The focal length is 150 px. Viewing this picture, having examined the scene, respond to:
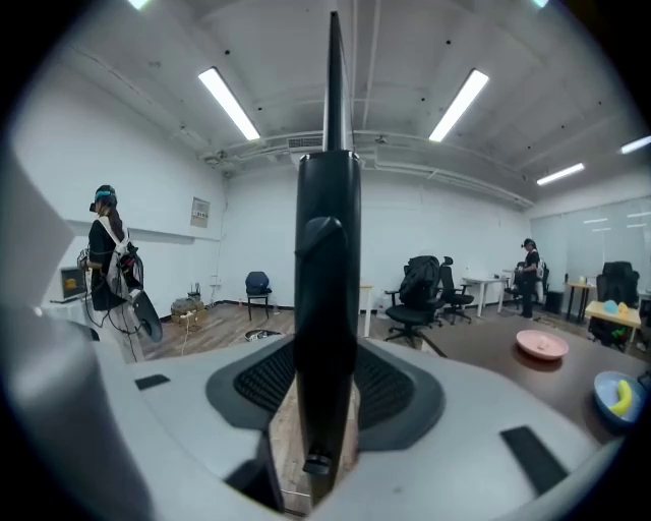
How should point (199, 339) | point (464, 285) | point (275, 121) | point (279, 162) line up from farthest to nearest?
point (279, 162) > point (464, 285) > point (275, 121) > point (199, 339)

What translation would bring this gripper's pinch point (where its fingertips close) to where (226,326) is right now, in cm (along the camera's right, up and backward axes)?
(-155.4, -94.8, -189.7)

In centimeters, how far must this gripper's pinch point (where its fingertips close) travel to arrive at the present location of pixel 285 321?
259.5

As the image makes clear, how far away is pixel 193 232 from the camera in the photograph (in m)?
2.290

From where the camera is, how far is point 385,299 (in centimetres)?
264.5

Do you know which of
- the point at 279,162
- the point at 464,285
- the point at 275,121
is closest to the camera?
the point at 275,121

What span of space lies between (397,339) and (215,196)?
4.195m

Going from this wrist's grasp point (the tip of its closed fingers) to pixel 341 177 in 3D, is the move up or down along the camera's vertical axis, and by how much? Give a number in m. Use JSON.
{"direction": "up", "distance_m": 0.096}

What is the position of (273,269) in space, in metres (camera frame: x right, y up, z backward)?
(-1.080, -0.159, -2.923)

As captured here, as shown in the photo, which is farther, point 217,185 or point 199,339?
point 217,185

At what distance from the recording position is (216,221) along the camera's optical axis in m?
2.786

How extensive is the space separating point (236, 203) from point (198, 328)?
2.550m

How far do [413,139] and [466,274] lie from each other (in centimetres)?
287.4

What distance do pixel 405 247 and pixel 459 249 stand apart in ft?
4.164

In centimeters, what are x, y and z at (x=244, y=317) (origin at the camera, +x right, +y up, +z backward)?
(-144.6, -99.0, -238.7)

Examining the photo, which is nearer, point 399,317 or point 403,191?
point 399,317

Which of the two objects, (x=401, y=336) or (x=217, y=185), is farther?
(x=217, y=185)

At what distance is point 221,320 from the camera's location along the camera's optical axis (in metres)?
2.190

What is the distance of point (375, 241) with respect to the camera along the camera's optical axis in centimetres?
276.8

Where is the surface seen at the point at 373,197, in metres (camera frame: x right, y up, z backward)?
(0.881, 1.211, -2.747)

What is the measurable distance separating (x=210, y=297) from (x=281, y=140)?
133.70 inches

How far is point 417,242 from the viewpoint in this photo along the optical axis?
2691 millimetres

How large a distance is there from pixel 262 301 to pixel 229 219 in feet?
6.335

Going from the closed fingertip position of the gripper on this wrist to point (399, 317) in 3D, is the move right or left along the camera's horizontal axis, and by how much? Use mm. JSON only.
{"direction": "right", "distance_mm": 833}

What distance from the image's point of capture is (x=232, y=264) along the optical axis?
9.726ft

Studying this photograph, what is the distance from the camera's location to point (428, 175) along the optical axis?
2290 millimetres

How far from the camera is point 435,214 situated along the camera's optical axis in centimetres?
263.9
